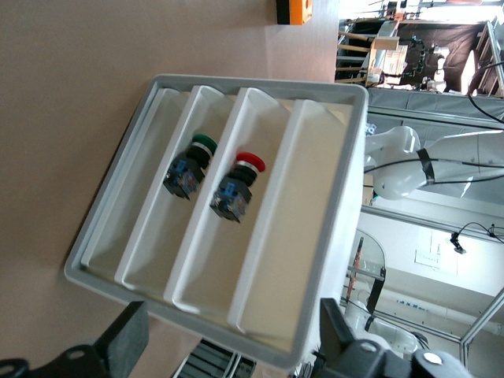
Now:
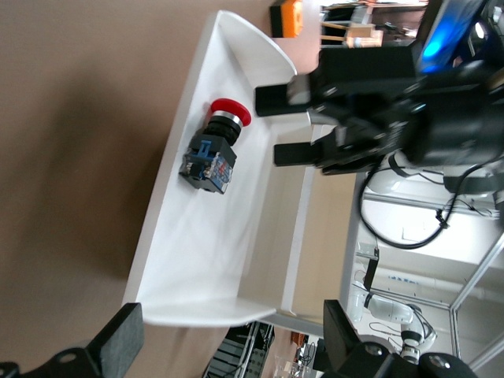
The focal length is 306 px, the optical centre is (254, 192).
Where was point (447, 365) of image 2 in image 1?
on the gripper
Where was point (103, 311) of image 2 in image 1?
[18, 303]
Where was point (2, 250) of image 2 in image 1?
out of view
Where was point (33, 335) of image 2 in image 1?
out of view
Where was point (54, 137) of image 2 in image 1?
out of view
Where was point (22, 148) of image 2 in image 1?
out of view
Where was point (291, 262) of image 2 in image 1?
[247, 264]
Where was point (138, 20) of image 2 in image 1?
out of view
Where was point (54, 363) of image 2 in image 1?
on the gripper
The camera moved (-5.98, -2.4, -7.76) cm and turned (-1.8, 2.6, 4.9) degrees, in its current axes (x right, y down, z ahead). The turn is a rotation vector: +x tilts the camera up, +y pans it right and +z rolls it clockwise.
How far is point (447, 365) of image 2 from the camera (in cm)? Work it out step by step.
Same point in image 1: it moves with the camera, so can't triangulate
Estimated depth ~ 9.2 cm
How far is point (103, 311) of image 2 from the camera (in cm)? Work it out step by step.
Same point in image 1: (18, 303)
Lens distortion: small
Without the rotation = (18, 303) rotated by (1.8, -2.6, -4.9) degrees = (8, 317)
Shift in x = 8 - 103 = -95 px
Pixels from centre = 8 - 254 = -246 px
Depth = (focal length * move right - pixels from centre * move ahead) / shift = (306 * (-5.98) - (-246) * (-7.76)) / (-95) = (-1829.88 - 1908.96) / (-95) = -3738.84 / (-95) = 39.4 cm
